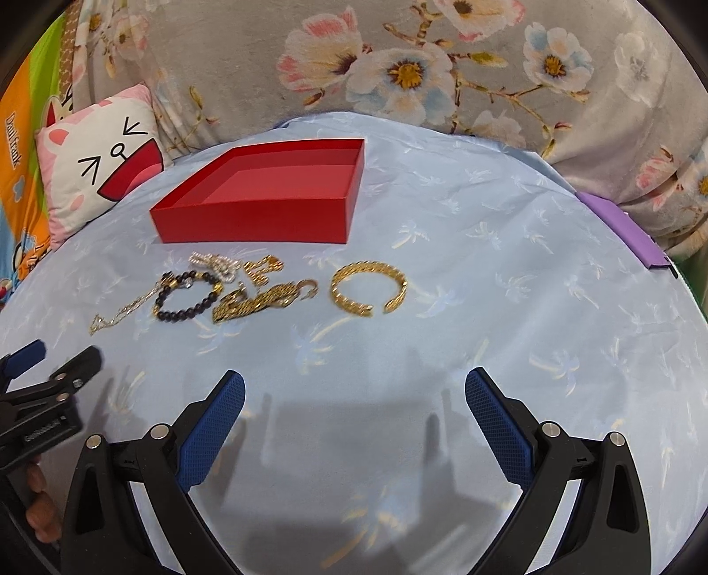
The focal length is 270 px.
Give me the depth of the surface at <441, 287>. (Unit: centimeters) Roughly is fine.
22 centimeters
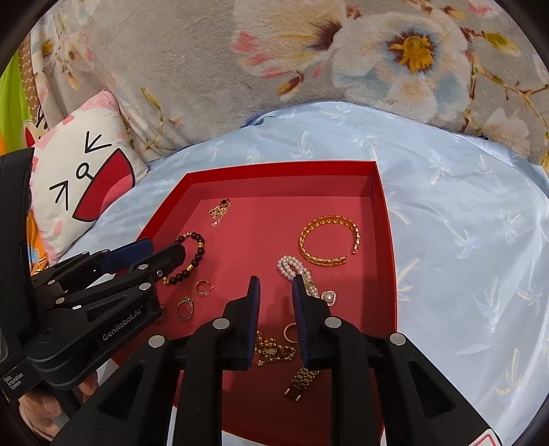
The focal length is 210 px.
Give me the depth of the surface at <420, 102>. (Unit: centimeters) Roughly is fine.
22 centimeters
